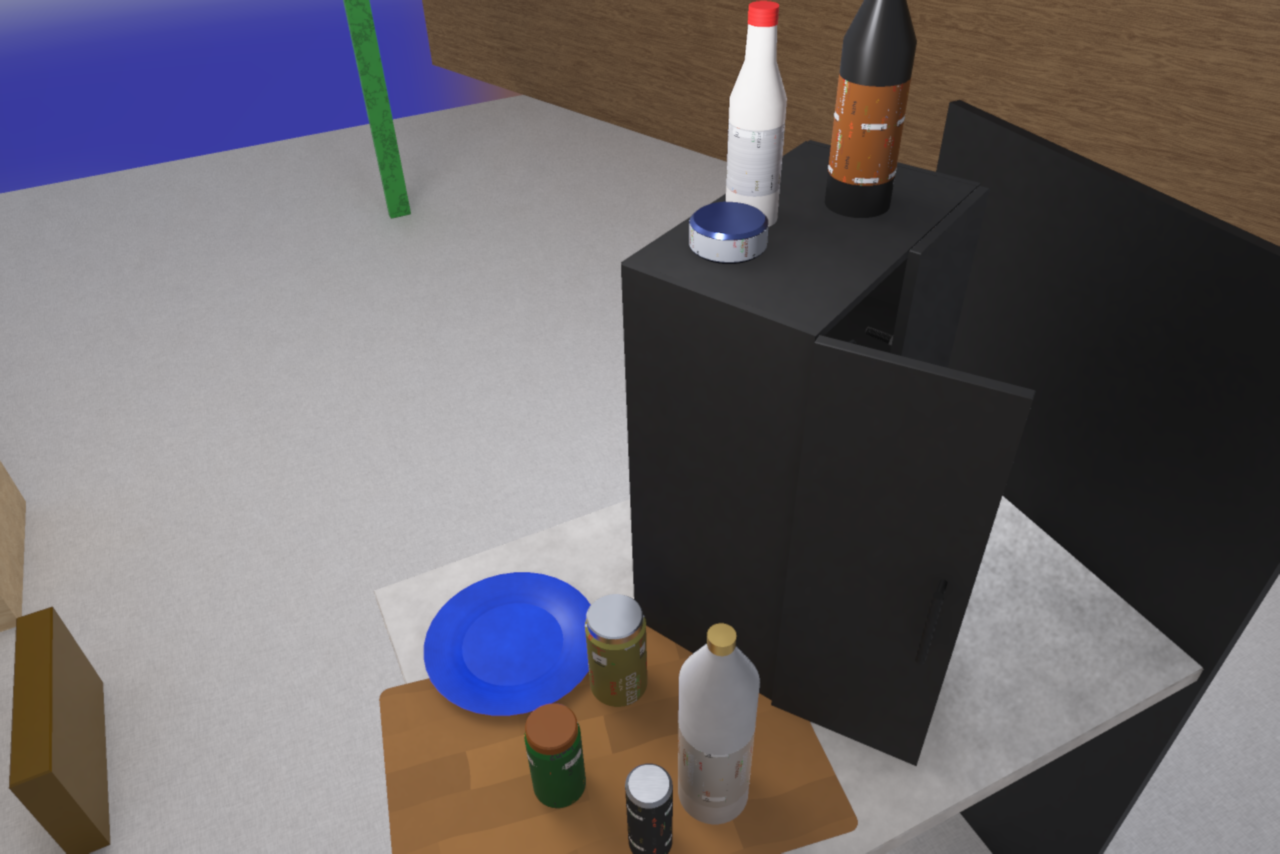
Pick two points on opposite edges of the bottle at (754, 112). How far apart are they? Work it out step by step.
Actual size ≈ 5.8 cm
Edges: (730, 111), (785, 115)
Apparent size = √((785 - 730)² + (115 - 111)²) = 55 px
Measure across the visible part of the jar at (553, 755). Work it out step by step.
Actual size ≈ 6.3 cm
Edges: (528, 759), (582, 752)
Apparent size = √((582 - 528)² + (759 - 752)²) = 54 px
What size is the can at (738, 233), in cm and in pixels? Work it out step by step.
Actual size ≈ 8.2 cm
Edges: (689, 233), (767, 233)
Apparent size = 767 - 689 = 78 px
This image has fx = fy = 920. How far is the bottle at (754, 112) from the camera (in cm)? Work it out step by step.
Distance from the camera = focal length × actual size / apparent size = 920 × 5.8 / 55 = 97.0 cm
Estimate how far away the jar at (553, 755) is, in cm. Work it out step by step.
Distance from the camera = focal length × actual size / apparent size = 920 × 6.3 / 54 = 107.3 cm
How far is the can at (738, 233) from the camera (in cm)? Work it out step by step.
Distance from the camera = focal length × actual size / apparent size = 920 × 8.2 / 78 = 96.7 cm
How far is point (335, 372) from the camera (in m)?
3.28
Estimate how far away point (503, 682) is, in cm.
127.7
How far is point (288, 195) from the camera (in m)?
4.42
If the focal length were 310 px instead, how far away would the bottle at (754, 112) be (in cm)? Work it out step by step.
Distance from the camera = focal length × actual size / apparent size = 310 × 5.8 / 55 = 32.7 cm
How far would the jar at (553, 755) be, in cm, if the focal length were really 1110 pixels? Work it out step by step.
Distance from the camera = focal length × actual size / apparent size = 1110 × 6.3 / 54 = 129.5 cm
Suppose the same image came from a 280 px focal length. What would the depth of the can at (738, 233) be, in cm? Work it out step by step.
Distance from the camera = focal length × actual size / apparent size = 280 × 8.2 / 78 = 29.4 cm
